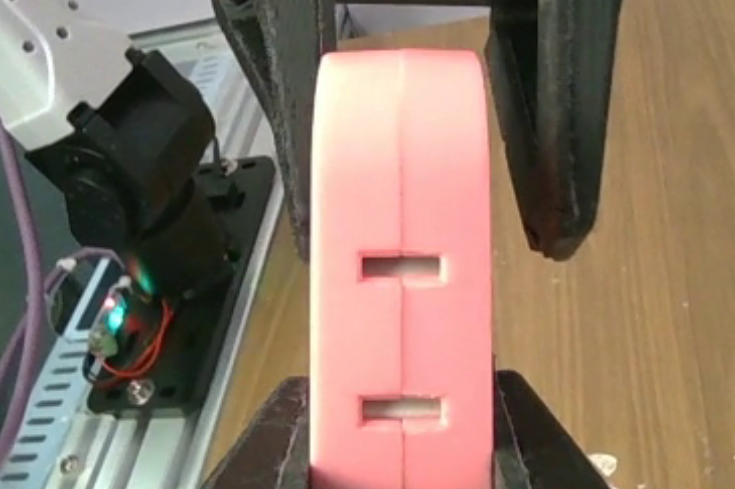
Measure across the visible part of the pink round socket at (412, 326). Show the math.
True span ≈ 1.6 cm
Opposite edges: (311, 326), (490, 326)
Span in the image = 490 − 311 = 179 px
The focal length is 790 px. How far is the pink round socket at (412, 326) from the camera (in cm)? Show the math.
Distance = focal length × true span ÷ span in the image = 790 × 1.6 ÷ 179 = 7.1 cm
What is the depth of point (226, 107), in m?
0.641
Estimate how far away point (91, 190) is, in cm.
39.9
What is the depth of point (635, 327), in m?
0.391
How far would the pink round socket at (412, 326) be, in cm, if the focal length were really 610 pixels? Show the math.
Distance = focal length × true span ÷ span in the image = 610 × 1.6 ÷ 179 = 5.5 cm
